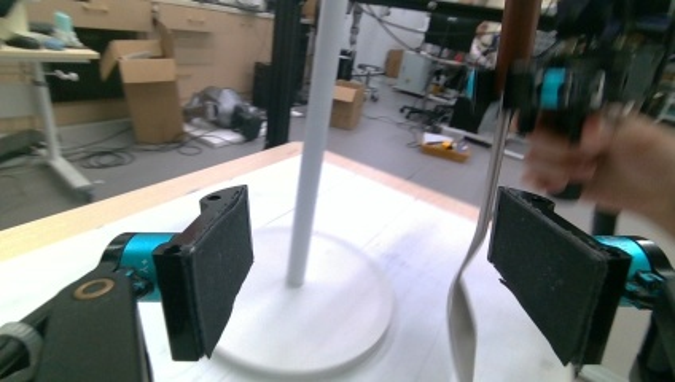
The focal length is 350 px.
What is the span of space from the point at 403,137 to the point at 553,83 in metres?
3.21

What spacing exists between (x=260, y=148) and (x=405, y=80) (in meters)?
2.94

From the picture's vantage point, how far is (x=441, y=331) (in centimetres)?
34.9

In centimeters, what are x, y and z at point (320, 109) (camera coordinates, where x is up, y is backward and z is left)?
(6.5, -27.4, 1.3)

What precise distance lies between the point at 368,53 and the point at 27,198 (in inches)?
155.45

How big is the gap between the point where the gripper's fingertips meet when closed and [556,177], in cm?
20.4

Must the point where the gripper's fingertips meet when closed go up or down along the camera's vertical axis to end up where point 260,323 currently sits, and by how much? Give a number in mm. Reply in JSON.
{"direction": "down", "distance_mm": 111}

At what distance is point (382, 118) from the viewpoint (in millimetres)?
3845

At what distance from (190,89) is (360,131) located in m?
1.52

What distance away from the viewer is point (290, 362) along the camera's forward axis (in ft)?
0.92

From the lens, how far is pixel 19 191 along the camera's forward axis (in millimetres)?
1532

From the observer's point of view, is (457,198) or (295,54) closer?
(295,54)

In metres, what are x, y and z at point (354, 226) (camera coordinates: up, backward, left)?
(-0.052, -0.501, -0.024)

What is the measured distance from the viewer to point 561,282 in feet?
0.24

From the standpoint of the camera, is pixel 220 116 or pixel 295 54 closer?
pixel 295 54

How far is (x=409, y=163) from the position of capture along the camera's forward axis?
9.001 ft

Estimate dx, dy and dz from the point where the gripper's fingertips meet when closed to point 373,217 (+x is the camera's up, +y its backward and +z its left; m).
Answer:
(-0.033, -0.422, -0.045)

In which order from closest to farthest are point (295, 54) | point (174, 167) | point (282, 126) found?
1. point (295, 54)
2. point (282, 126)
3. point (174, 167)

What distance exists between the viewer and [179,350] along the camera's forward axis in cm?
7.0

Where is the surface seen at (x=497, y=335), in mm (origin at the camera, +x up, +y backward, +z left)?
(-150, -357, -166)

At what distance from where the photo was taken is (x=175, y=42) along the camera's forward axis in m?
2.58

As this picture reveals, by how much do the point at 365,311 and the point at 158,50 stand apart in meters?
2.58

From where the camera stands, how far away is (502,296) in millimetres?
413

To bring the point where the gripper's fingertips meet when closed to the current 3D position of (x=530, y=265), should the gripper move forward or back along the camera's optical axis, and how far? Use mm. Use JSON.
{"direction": "back", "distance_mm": 30}

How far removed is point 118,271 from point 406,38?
478.9 cm

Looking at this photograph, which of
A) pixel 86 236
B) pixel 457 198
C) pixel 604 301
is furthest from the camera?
pixel 457 198
